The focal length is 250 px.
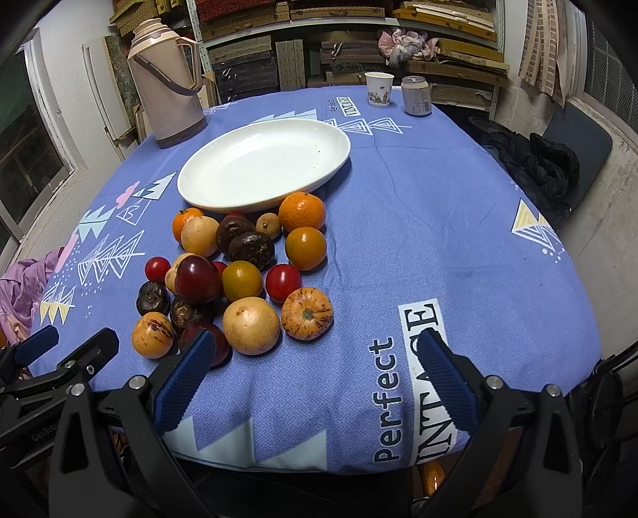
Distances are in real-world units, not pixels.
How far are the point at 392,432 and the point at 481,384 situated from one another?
0.104 meters

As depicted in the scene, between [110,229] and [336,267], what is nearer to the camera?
[336,267]

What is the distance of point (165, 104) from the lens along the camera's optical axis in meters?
0.426

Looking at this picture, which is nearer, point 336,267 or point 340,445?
point 340,445

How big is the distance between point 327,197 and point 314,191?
0.074ft

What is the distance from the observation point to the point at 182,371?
7.5cm

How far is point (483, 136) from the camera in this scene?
3.328 feet

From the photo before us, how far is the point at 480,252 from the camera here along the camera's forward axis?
0.714ft

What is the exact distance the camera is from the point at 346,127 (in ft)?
1.395

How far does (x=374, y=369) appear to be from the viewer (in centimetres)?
16.6

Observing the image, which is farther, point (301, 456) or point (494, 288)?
point (494, 288)

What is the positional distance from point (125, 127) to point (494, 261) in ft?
6.531

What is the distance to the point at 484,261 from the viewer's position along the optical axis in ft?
0.688

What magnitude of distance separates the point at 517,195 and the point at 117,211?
70.1 cm

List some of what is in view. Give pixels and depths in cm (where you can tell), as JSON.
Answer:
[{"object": "black jacket", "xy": [534, 163]}, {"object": "oval white plate", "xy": [199, 175], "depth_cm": 34.1}, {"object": "dark chair", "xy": [577, 139]}]

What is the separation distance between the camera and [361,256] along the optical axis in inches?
9.12

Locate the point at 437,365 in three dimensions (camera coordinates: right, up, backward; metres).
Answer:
(0.050, -0.043, -0.086)

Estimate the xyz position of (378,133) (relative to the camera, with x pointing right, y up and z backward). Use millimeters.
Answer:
(115, 236, -394)
